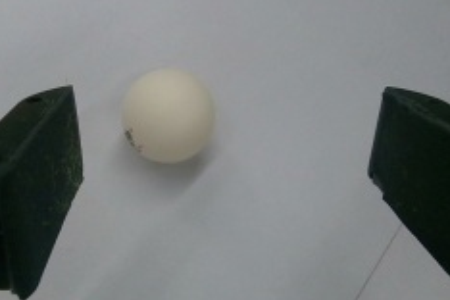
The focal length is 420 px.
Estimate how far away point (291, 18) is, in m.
0.256
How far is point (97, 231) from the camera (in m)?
0.172
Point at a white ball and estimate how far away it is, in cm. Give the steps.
Position in the image: (168, 102)
Opposite edges: (169, 70), (169, 162)
Span in the image = 162 - 70 = 92 px
Actual span ~ 3.8 cm
Depth = focal length * actual span / span in the image = 420 * 3.8 / 92 = 17.3 cm
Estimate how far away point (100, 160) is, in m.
0.187
